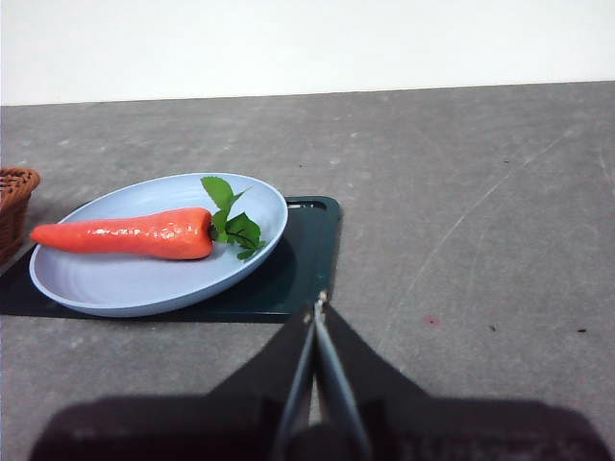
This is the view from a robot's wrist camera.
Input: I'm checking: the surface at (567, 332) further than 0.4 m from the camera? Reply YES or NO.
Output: NO
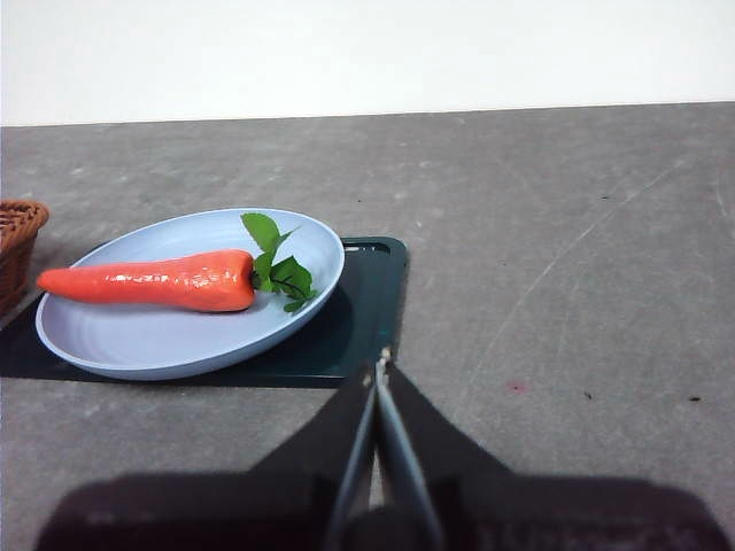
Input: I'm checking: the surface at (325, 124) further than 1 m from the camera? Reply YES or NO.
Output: NO
